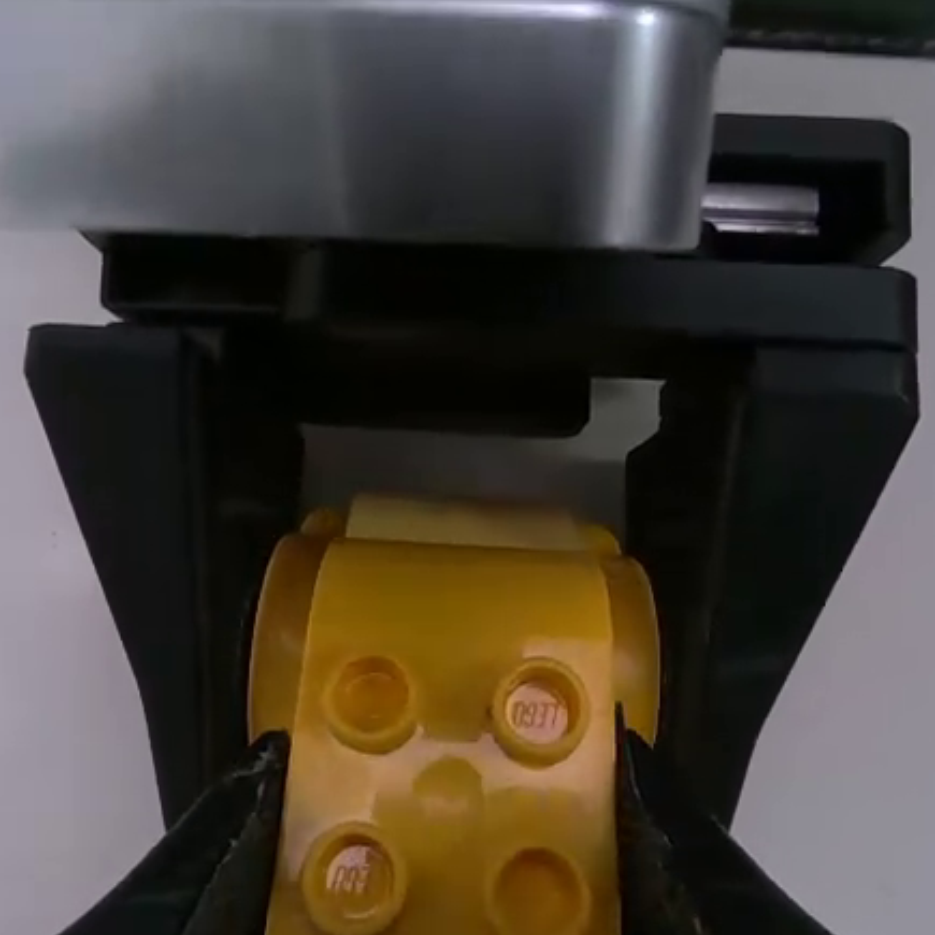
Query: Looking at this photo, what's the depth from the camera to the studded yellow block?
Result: Looks like 87mm.
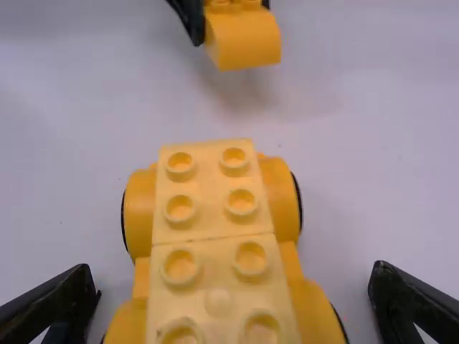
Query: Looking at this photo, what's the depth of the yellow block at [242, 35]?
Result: Looks like 133mm.
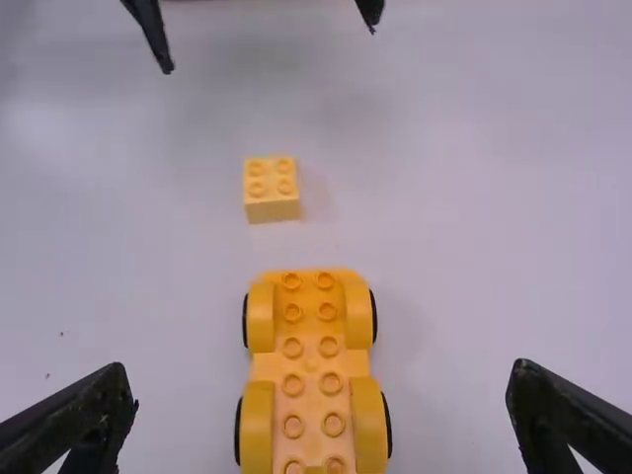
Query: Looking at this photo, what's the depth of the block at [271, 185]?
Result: Looks like 225mm.
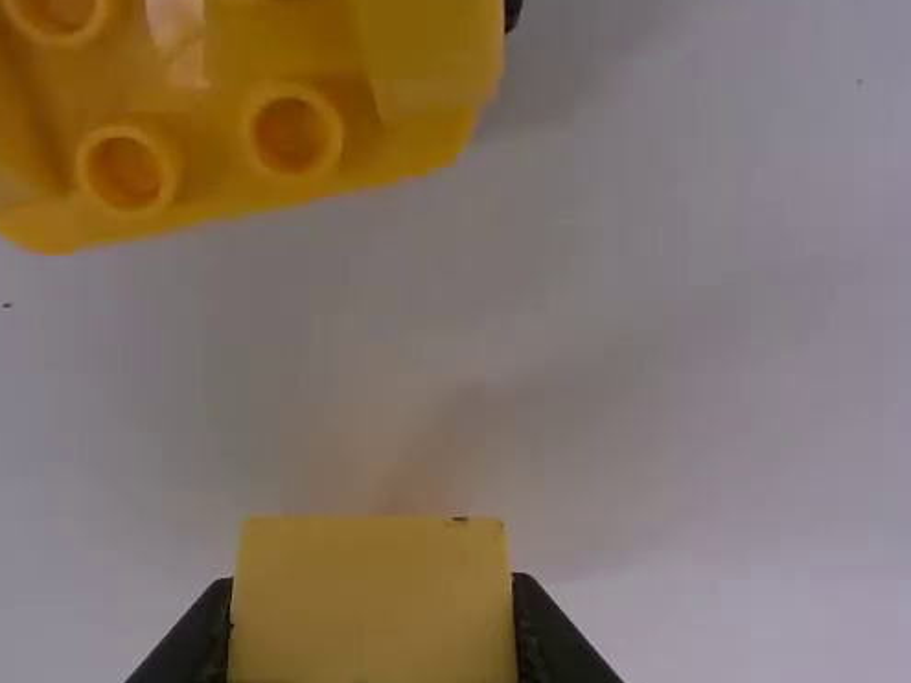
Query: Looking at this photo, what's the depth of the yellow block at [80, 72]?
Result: Looks like 62mm.
